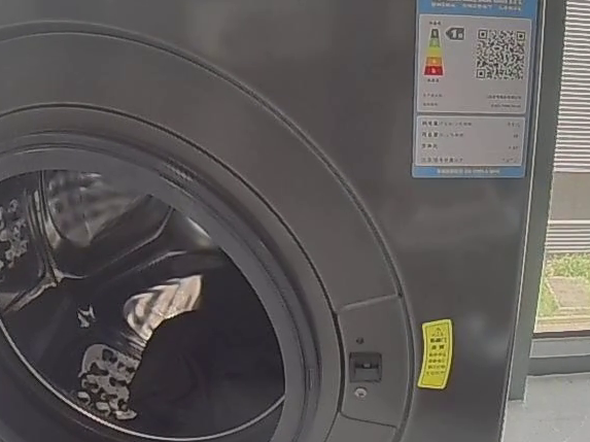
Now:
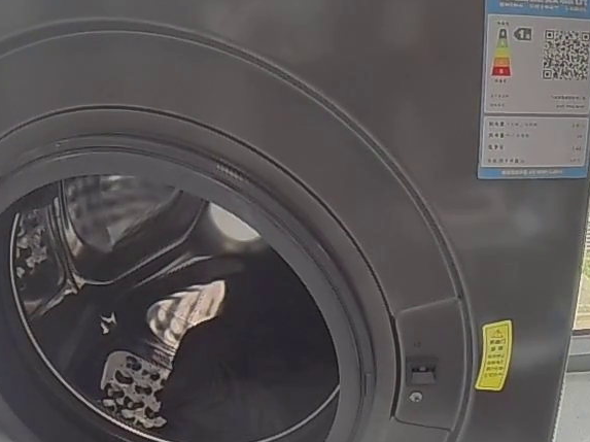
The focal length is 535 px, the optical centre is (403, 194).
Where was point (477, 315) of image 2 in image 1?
[416, 313]
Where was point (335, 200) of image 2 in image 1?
[275, 197]
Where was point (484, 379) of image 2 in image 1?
[426, 377]
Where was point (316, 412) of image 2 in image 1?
[274, 406]
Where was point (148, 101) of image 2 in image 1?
[99, 100]
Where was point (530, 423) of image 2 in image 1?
[479, 423]
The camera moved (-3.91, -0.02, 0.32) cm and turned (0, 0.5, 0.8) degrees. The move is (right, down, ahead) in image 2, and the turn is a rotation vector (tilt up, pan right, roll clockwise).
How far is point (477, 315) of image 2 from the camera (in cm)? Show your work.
In image 1: (416, 313)
Lens distortion: small
Without the rotation = (416, 313) rotated by (0, -0.5, -0.8) degrees = (413, 313)
Shift in x = 413 - 477 = -64 px
Pixels from centre = 413 - 403 = 10 px
Depth = (focal length * move right - pixels from centre * move ahead) / shift = (535 * (-3.91) - 10 * 0.32) / (-64) = (-2091.85 - 3.2) / (-64) = -2095.05 / (-64) = 32.7 cm
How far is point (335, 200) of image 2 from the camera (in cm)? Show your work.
In image 1: (275, 197)
Lens distortion: small
Without the rotation = (275, 197) rotated by (0, -0.5, -0.8) degrees = (270, 199)
Shift in x = 270 - 335 = -65 px
Pixels from centre = 270 - 403 = -133 px
Depth = (focal length * move right - pixels from centre * move ahead) / shift = (535 * (-3.91) - (-133) * 0.32) / (-65) = (-2091.85 - (-42.56)) / (-65) = -2049.29 / (-65) = 31.5 cm
